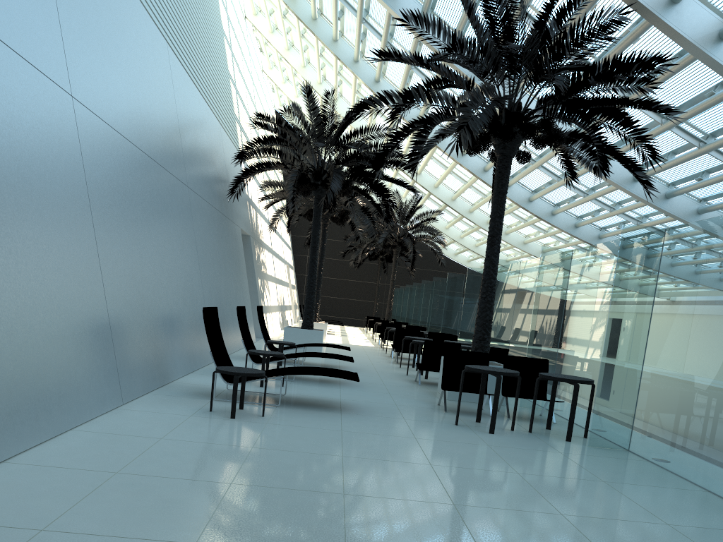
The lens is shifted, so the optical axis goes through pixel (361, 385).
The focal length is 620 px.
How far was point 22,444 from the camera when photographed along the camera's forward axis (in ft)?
15.3

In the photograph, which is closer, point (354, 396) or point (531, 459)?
point (531, 459)

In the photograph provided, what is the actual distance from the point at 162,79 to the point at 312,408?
6.54 m

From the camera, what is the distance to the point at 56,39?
20.3 ft

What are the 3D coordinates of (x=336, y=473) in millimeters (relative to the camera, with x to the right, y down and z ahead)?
(-205, 724, 5038)

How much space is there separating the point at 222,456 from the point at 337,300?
3586 cm

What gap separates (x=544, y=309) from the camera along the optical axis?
10034 mm

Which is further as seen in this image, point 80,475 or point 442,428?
point 442,428

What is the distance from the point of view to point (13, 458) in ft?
14.8

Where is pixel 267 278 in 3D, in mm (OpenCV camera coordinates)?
(-3524, -4006, 23015)

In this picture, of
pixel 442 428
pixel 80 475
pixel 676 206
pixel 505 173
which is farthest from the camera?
pixel 676 206

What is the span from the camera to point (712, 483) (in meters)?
5.79

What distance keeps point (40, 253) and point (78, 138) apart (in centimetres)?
185

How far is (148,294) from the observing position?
825cm

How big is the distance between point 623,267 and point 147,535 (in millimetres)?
6062

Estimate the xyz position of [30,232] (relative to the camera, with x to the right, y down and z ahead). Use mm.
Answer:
(-2788, -1287, 5178)

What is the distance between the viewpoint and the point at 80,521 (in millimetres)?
3490

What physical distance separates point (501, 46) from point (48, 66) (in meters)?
6.74

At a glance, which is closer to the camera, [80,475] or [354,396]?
[80,475]

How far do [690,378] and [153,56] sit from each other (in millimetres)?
9311

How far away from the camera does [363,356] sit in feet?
56.2

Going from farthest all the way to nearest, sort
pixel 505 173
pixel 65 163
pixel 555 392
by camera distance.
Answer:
pixel 505 173 → pixel 555 392 → pixel 65 163

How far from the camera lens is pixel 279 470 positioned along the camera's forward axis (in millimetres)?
4957
